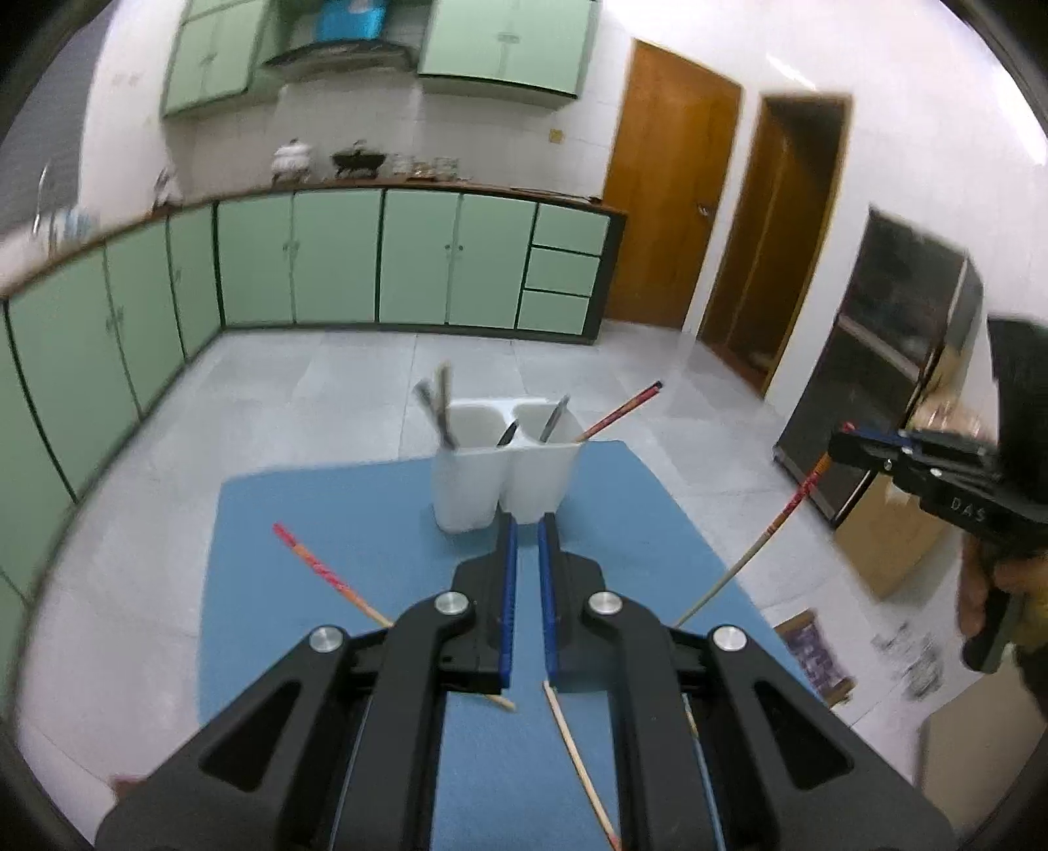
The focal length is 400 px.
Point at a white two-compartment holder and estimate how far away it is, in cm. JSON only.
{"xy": [525, 474], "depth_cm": 39.3}
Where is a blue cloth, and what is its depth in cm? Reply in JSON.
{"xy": [351, 536], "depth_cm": 38.4}
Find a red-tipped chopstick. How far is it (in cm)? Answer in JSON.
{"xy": [642, 397], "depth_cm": 34.2}
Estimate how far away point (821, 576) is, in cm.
106.1
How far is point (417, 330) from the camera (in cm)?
201.8
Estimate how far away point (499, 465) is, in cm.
36.8
